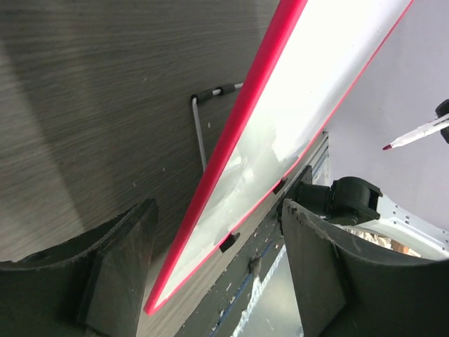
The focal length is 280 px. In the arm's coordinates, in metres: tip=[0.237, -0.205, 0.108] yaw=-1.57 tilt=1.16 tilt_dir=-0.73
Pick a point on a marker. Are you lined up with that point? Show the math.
Marker: at (436, 126)
Where the gripper would land, going straight down: (109, 186)
Error right in the image ≈ 0.176 m
Error up in the image ≈ 0.045 m
Image right, in the arm's axes = (cos(yaw), sin(yaw)) = (cos(-1.57), sin(-1.57)) = (0.001, -1.000)
Image up, in the arm's axes = (-sin(yaw), cos(yaw)) = (1.000, 0.001)
Move = error right × image right + error up × image up = 0.176 × (0.001, -1.000) + 0.045 × (1.000, 0.001) = (0.045, -0.176) m
Target = tip + move = (0.237, -0.205) + (0.045, -0.176) = (0.282, -0.381) m
Distance to move = √(0.045² + (-0.176)²) = 0.182 m
Lined up (within 0.02 m)? 0.182 ≥ 0.02, so no
